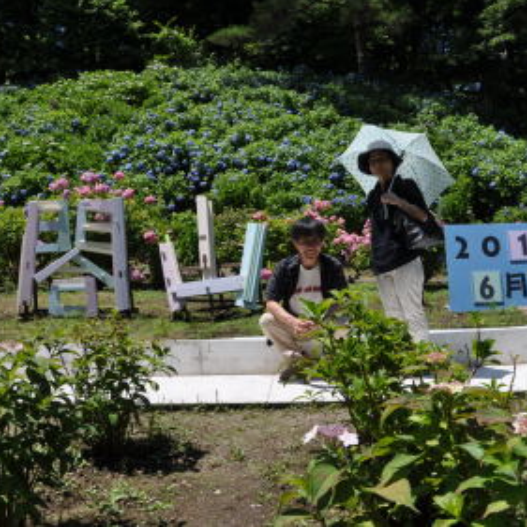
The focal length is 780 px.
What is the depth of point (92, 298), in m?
7.094
